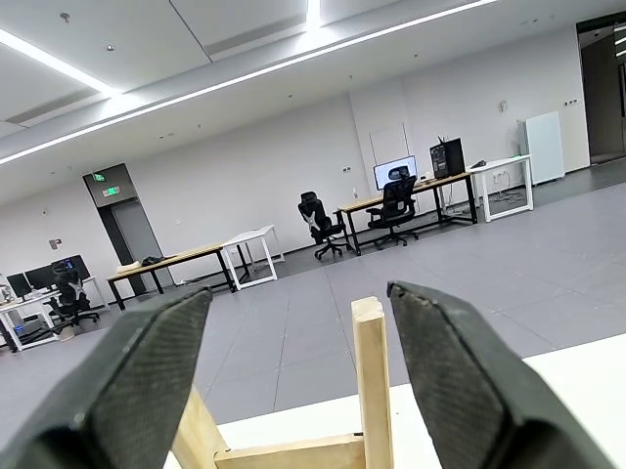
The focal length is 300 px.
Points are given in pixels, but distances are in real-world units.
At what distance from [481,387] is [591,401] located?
36.4 centimetres

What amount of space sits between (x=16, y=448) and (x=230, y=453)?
0.745 ft

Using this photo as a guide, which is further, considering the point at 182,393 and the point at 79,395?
the point at 182,393

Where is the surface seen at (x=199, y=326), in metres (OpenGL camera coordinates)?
(-0.033, -0.020, -0.091)

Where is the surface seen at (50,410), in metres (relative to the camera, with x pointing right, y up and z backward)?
(-0.043, -0.025, -0.049)

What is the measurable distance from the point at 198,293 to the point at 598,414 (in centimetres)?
38.8

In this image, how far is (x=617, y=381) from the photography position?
0.980ft

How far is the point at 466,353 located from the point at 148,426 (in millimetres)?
69

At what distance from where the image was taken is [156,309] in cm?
7.2

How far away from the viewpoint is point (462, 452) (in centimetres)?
6.4

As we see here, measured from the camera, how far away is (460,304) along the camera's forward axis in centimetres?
7.4

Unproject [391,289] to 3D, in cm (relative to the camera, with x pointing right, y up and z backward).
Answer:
(2.9, -1.0, -10.2)

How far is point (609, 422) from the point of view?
26.6 cm

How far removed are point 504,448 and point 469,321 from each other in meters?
0.025

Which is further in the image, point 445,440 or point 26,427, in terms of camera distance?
point 445,440

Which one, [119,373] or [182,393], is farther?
[182,393]

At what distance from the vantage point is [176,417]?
0.077 meters

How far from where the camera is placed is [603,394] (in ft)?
0.958

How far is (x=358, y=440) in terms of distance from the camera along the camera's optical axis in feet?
0.707

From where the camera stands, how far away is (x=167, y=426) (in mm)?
72

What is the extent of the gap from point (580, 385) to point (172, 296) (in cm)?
41.5
